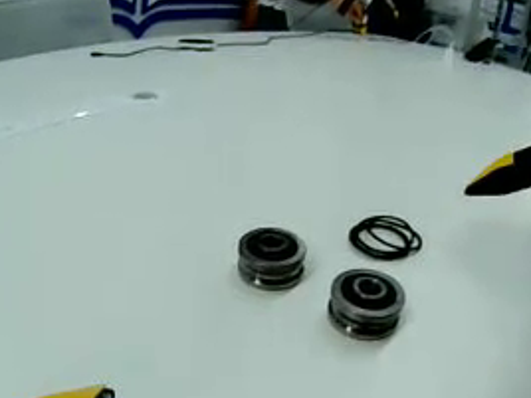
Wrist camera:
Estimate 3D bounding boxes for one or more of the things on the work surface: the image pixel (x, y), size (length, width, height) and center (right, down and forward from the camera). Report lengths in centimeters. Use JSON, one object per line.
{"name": "metal bearing pulley", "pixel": [363, 303], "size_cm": [3.9, 3.4, 2.0], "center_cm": [5.3, 6.0, 22.2]}

